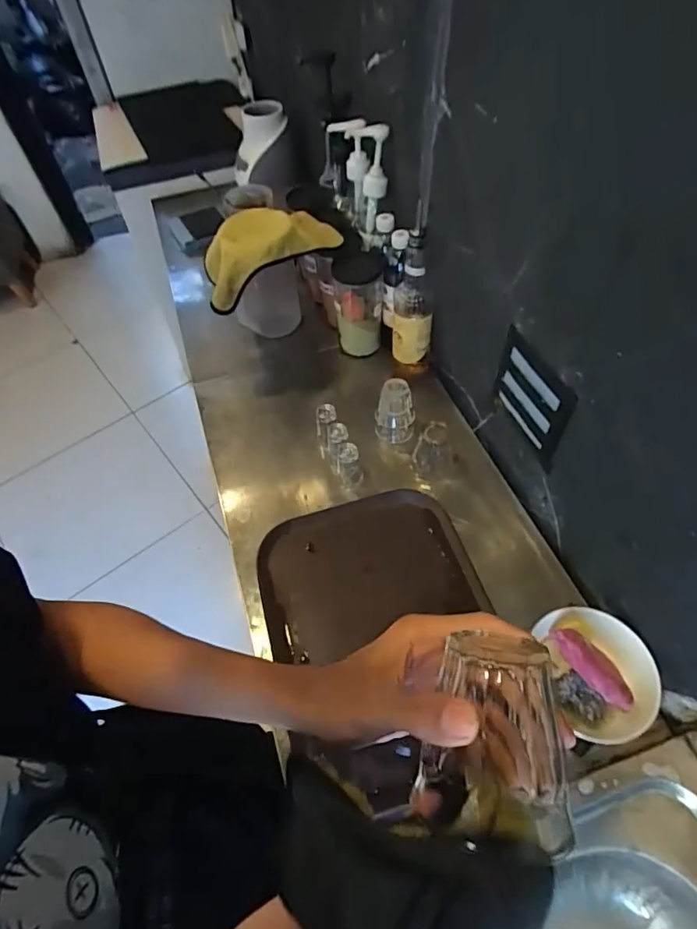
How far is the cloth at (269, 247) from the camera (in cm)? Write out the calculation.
Edges: (210, 307), (336, 229)
Physical span ≈ 28.3 cm
Span in pixels = √((336 − 210)² + (307 − 229)²) = 148 px
Focal length ≈ 500 px
Depth = focal length × physical span ÷ span in pixels = 500 × 28.3 ÷ 148 = 95.6 cm
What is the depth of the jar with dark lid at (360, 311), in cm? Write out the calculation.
Edges: (356, 251), (356, 358)
Physical span ≈ 21.1 cm
Span in pixels = 358 − 251 = 107 px
Depth = focal length × physical span ÷ span in pixels = 500 × 21.1 ÷ 107 = 98.6 cm
